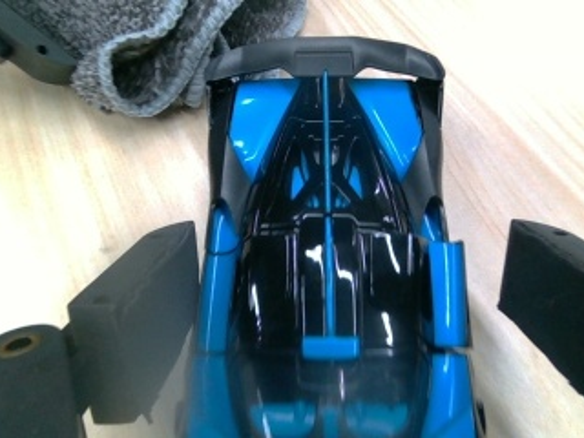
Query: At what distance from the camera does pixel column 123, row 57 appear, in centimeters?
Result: around 14 centimeters
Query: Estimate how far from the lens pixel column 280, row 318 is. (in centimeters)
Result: around 8 centimeters
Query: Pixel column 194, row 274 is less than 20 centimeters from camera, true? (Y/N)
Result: Y
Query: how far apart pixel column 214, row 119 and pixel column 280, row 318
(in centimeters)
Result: around 5 centimeters
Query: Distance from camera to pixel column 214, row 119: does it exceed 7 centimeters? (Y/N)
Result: Y
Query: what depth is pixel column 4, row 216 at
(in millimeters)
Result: around 137 millimeters
